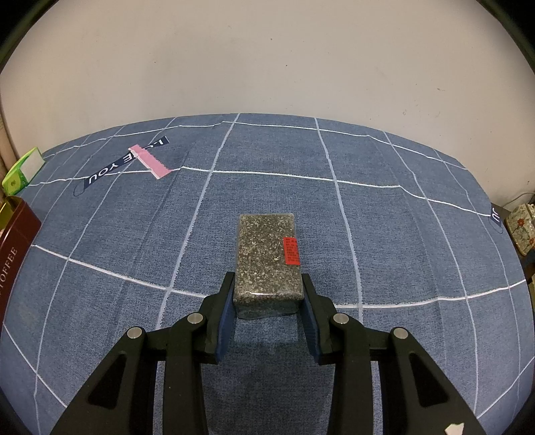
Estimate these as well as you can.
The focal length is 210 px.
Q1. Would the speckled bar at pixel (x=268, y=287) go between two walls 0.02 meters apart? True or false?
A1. False.

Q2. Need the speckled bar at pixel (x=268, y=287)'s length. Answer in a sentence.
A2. It's 0.062 meters long.

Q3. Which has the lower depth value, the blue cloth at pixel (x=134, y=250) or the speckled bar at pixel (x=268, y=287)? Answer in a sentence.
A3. That's the speckled bar.

